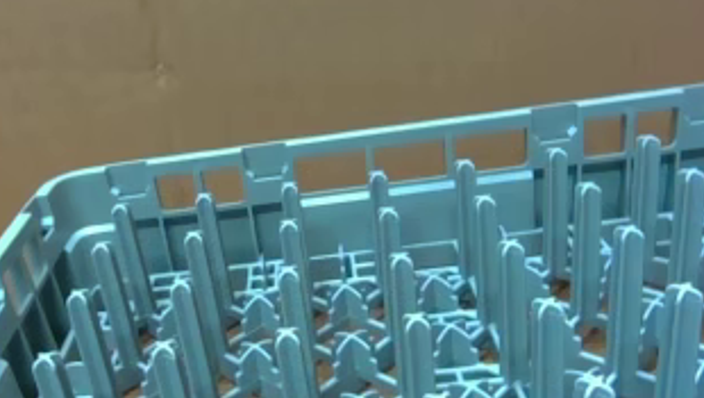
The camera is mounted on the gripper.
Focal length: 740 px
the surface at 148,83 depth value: 58.8cm
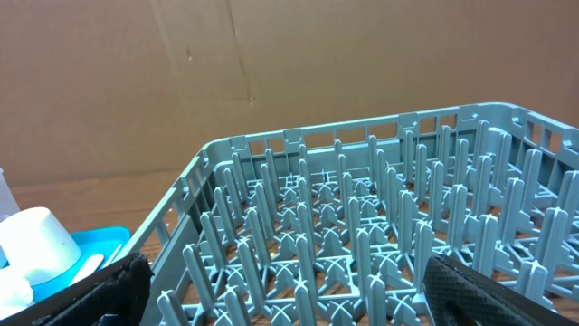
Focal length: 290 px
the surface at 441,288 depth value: 8.6cm
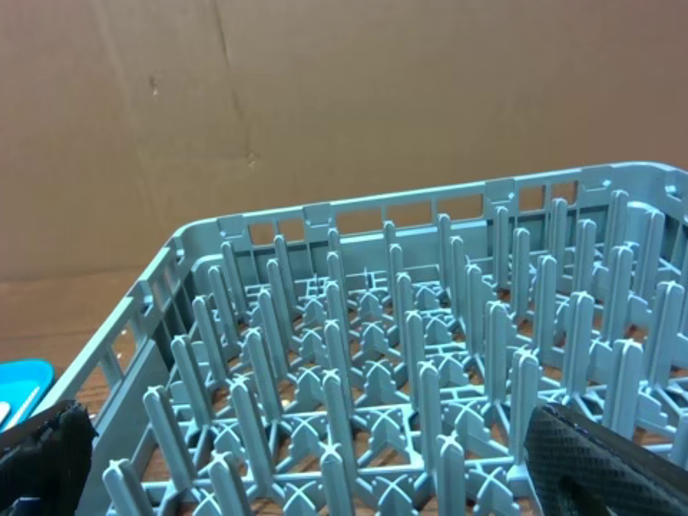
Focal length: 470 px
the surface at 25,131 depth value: 58.2cm
